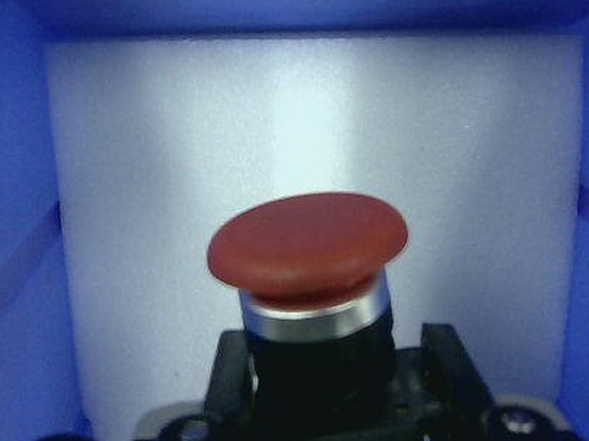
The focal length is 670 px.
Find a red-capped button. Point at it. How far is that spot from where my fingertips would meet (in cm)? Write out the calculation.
Where the fingertips would meet: at (336, 368), depth ~ 16.0 cm
Red-capped button: at (301, 252), depth ~ 13.0 cm
Ahead = object depth - fingertip depth = 13.0 - 16.0 = -3.0 cm
Right of the fingertips ~ -0.9 cm
Down from the fingertips ~ -3.3 cm
Distance = sqrt(ahead**2 + right**2 + down**2) = sqrt((-3.0)**2 + (-0.9)**2 + (-3.3)**2) = 4.5 cm
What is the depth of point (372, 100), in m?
0.218
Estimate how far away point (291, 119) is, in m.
0.219
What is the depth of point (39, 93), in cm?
20.4
